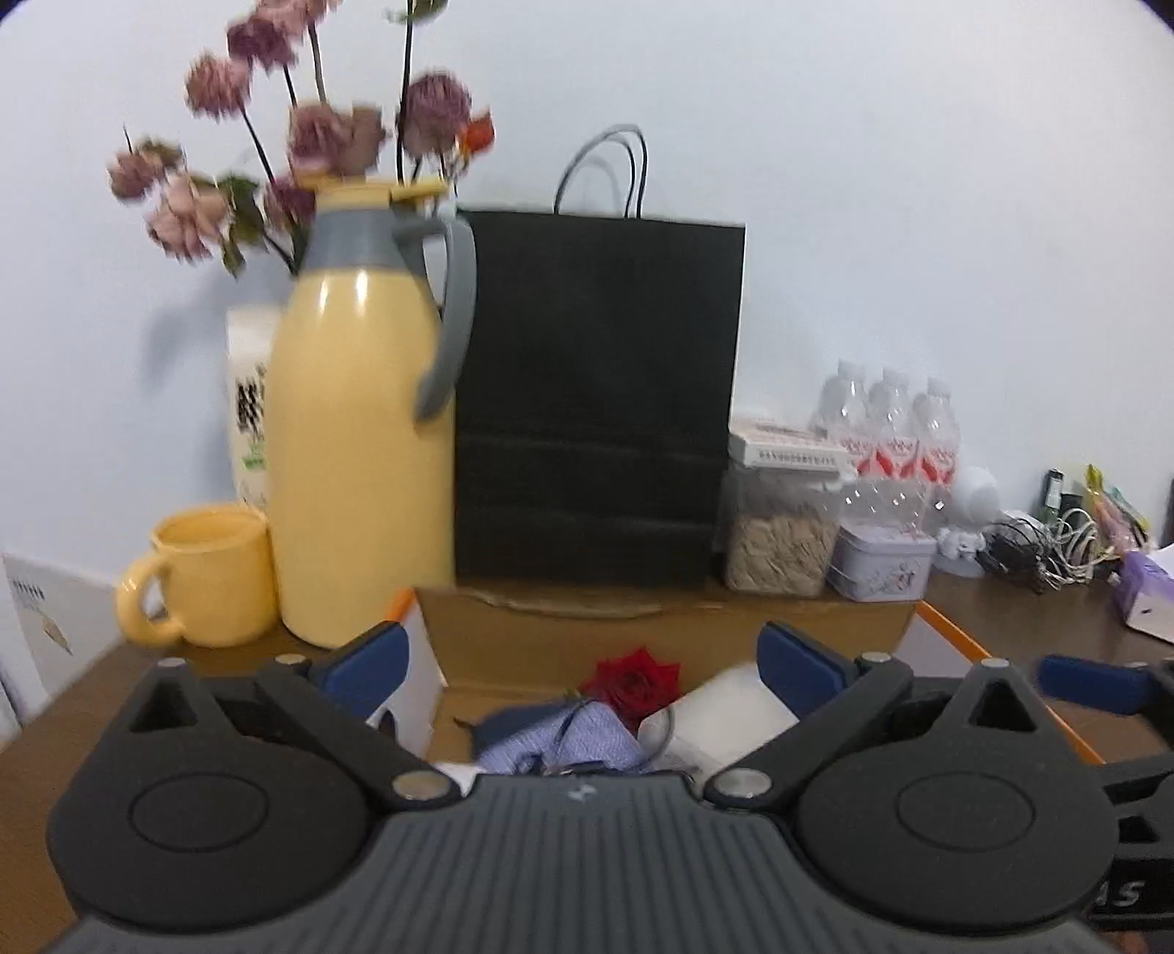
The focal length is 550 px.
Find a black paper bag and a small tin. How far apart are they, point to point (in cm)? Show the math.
Black paper bag: pixel (599, 397), depth ≈ 45.6 cm
Small tin: pixel (881, 562), depth ≈ 47.0 cm
Offset across the image ≈ 31.1 cm
Depth offset = 47.0 - 45.6 = 1.4 cm
Distance = sqrt(offset across the image^2 + depth offset^2) = sqrt(31.1^2 + 1.4^2) = 31.1 cm
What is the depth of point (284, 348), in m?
0.304
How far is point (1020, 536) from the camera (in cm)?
53.8
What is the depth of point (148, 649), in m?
0.289
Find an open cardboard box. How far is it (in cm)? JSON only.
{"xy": [661, 624], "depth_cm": 30.7}
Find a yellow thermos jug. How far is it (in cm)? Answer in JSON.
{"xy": [360, 456], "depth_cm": 31.5}
